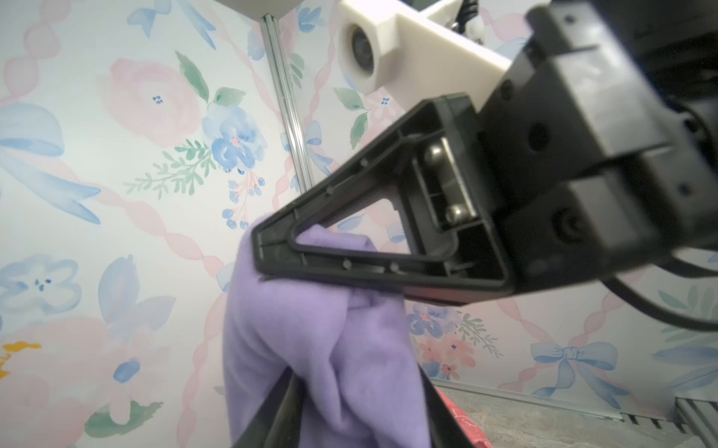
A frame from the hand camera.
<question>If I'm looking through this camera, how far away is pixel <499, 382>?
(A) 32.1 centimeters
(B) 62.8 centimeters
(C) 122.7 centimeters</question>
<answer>B</answer>
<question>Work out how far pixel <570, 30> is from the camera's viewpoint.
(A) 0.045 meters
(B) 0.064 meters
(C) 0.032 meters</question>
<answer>B</answer>
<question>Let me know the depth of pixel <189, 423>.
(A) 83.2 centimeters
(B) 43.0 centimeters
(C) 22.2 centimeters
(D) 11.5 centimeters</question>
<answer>B</answer>
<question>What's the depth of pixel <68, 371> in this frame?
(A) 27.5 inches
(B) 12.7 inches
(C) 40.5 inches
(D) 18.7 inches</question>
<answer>B</answer>
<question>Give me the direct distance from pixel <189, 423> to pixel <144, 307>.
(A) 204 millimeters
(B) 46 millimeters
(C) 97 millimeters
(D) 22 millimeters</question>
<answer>A</answer>
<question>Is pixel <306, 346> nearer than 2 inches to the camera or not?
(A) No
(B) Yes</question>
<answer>A</answer>
